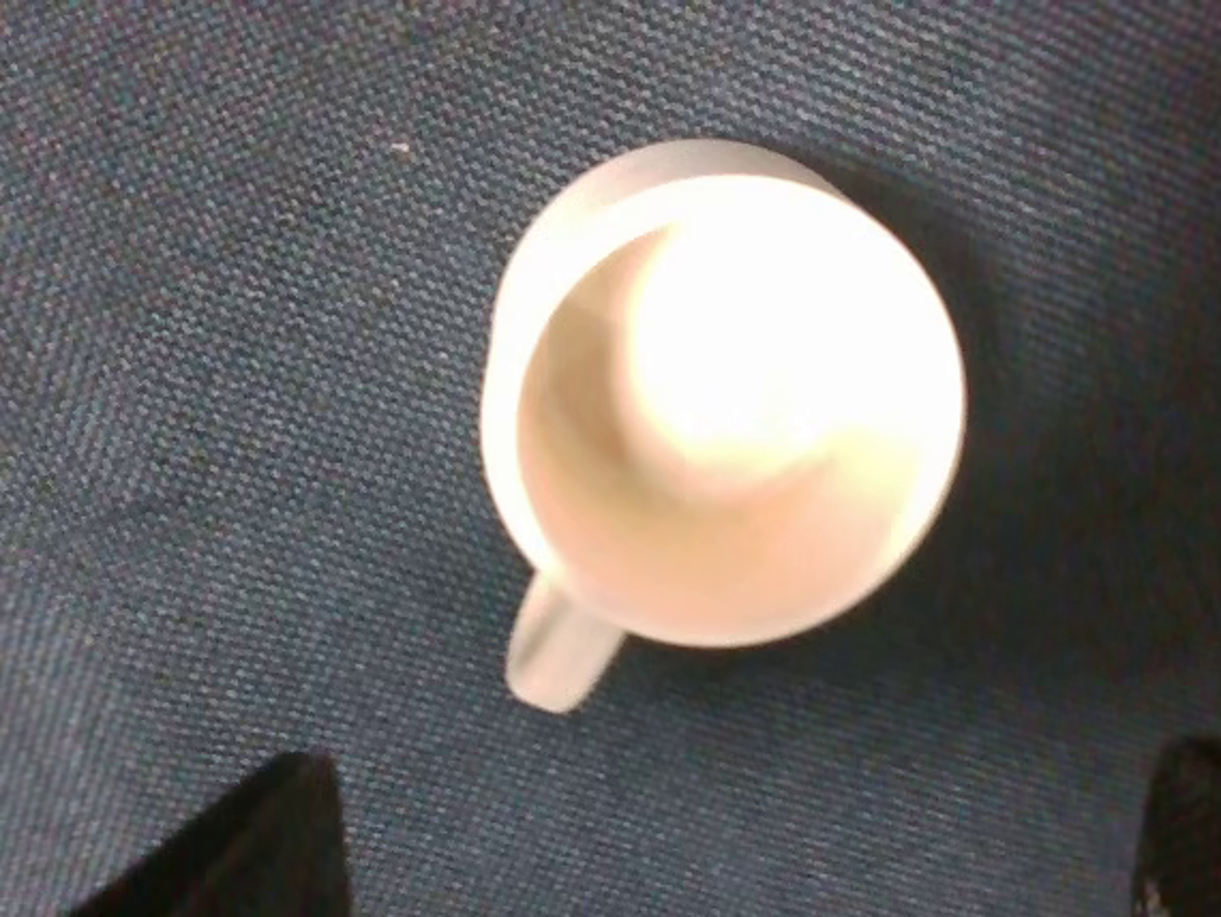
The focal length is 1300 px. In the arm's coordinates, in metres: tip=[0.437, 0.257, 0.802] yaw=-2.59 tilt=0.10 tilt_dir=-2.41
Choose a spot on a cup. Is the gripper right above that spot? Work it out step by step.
Cup: pixel (725, 395)
Going straight down, the gripper lands at: (696, 666)
Error right in the image ~ 0.008 m
Error up in the image ~ 0.024 m
Image right, in the arm's axes = (cos(yaw), sin(yaw)) = (cos(-2.59), sin(-2.59)) = (-0.852, -0.524)
Image up, in the arm's axes = (-sin(yaw), cos(yaw)) = (0.524, -0.852)
Move = error right * image right + error up * image up = 0.008 * (-0.852, -0.524) + 0.024 * (0.524, -0.852) = (0.006, -0.025) m
Target = tip + move = (0.437, 0.257) + (0.006, -0.025) = (0.443, 0.232) m
Distance to move = sqrt(0.006**2 + (-0.025)**2) = 0.026 m
Lined up (within 0.02 m)? 0.026 >= 0.02, so no
